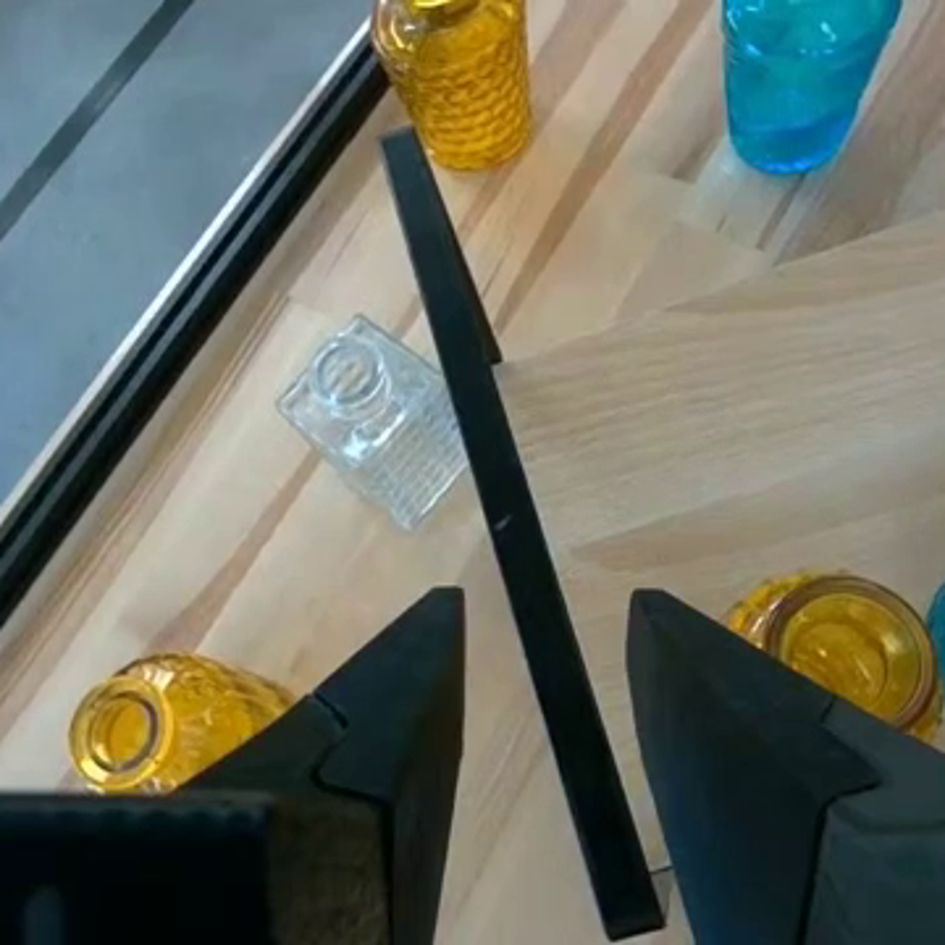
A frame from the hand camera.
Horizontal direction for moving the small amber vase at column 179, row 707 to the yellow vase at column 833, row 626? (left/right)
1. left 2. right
2

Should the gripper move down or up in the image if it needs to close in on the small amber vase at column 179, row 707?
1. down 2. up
1

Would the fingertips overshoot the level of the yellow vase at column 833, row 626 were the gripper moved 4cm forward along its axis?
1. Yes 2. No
2

